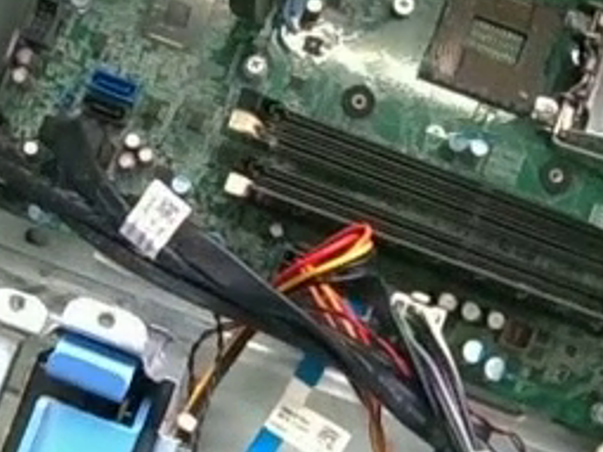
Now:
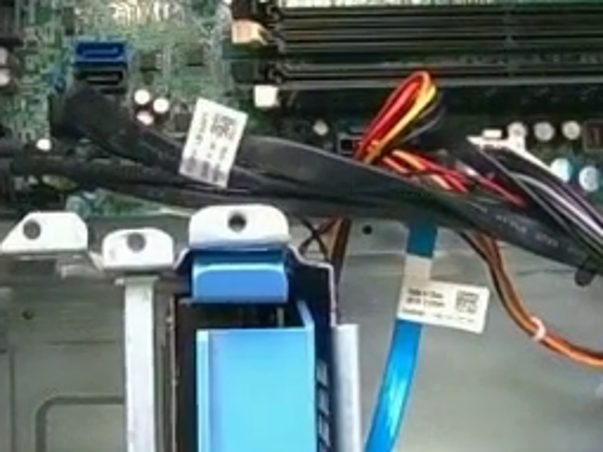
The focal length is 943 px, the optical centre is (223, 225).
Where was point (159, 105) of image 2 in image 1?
[145, 153]
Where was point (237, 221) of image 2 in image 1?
[107, 318]
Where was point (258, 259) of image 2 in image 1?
[115, 356]
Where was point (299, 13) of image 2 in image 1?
[300, 120]
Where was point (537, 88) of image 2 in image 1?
[476, 275]
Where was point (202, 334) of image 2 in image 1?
[43, 400]
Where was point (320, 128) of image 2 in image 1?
[275, 230]
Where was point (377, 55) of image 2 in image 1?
[353, 185]
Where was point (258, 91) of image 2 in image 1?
[232, 178]
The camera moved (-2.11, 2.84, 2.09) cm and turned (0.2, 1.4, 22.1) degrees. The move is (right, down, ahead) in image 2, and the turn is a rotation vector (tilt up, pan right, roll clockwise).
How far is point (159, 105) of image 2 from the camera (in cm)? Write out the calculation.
In image 1: (145, 153)
Lens distortion: small
Corrected for the turn = (145, 153) rotated by (-0.2, -1.4, -22.1) degrees = (102, 195)
Disparity in y = 195 - 105 = 90 px
Pixels from centre = 195 - 225 = -30 px
Depth = (focal length * move down - pixels from centre * move ahead) / disparity = (943 * 2.84 - (-30) * 2.09) / 90 = (2678.12 - (-62.7)) / 90 = 2740.82 / 90 = 30.5 cm
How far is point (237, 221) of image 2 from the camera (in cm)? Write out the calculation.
In image 1: (107, 318)
Lens distortion: small
Corrected for the turn = (107, 318) rotated by (-0.2, -1.4, -22.1) degrees = (128, 363)
Disparity in y = 363 - 221 = 142 px
Pixels from centre = 363 - 225 = 138 px
Depth = (focal length * move down - pixels from centre * move ahead) / disparity = (943 * 2.84 - 138 * 2.09) / 142 = (2678.12 - 288.42) / 142 = 2389.7 / 142 = 16.8 cm
